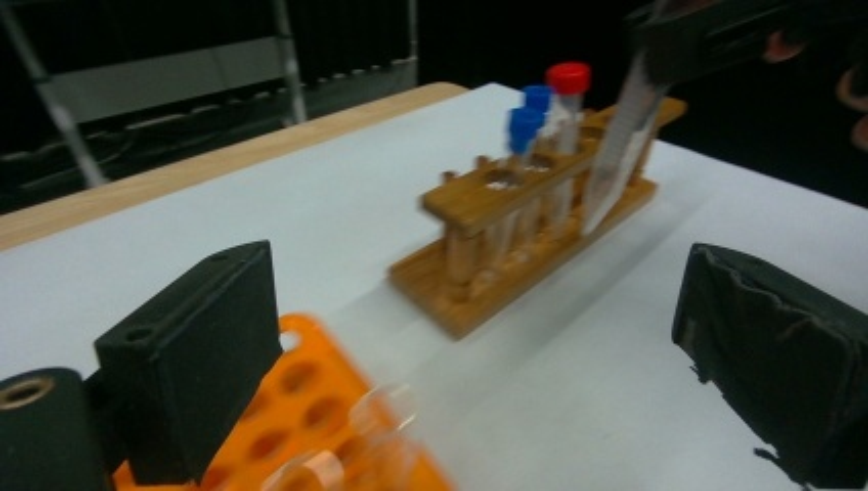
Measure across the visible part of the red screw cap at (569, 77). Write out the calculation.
True size ≈ 2.3 cm
Opposite edges: (547, 77), (590, 77)
Apparent size = 590 − 547 = 43 px
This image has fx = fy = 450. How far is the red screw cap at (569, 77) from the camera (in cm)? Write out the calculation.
Distance from the camera = focal length × true size / apparent size = 450 × 2.3 / 43 = 24.1 cm
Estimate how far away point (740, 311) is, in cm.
7.4
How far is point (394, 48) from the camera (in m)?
2.534
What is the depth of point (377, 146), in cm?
46.1
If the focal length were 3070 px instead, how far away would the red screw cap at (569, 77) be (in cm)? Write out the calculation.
Distance from the camera = focal length × true size / apparent size = 3070 × 2.3 / 43 = 164.2 cm
